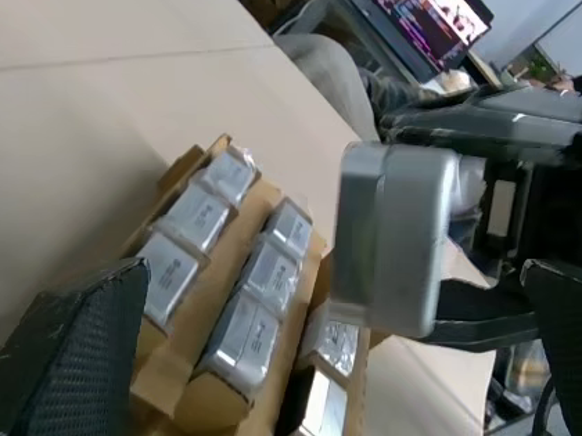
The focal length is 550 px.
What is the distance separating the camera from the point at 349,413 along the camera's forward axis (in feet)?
0.814

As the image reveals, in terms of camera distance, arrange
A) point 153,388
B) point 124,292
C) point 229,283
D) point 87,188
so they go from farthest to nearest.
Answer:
point 87,188 > point 229,283 > point 153,388 > point 124,292

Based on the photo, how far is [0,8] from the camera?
336 mm

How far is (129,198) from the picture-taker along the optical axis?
30.8cm

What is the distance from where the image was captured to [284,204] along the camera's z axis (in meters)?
0.307

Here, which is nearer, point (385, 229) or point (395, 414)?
point (385, 229)

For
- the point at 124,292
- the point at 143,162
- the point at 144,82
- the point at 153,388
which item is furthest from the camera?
the point at 144,82

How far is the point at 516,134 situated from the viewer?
0.130 m

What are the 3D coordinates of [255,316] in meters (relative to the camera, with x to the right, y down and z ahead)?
(-0.015, 0.041, 0.226)

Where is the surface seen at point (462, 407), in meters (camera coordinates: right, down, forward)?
(0.134, 0.149, 0.423)

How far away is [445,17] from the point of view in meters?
1.590

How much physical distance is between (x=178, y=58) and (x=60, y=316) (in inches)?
16.39

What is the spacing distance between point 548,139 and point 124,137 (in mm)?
261

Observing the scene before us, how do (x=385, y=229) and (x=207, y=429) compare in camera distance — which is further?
(x=207, y=429)

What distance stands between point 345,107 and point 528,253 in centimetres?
62.8

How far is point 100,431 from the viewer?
7.6 cm

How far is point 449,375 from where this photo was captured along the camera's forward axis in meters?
0.442

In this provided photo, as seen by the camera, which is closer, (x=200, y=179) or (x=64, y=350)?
(x=64, y=350)

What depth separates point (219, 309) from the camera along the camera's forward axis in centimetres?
22.9

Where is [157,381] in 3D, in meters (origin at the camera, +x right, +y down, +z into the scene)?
(-0.048, 0.059, 0.194)

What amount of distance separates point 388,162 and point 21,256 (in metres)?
0.188

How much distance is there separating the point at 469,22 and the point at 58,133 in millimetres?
1523

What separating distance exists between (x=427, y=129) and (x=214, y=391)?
130mm
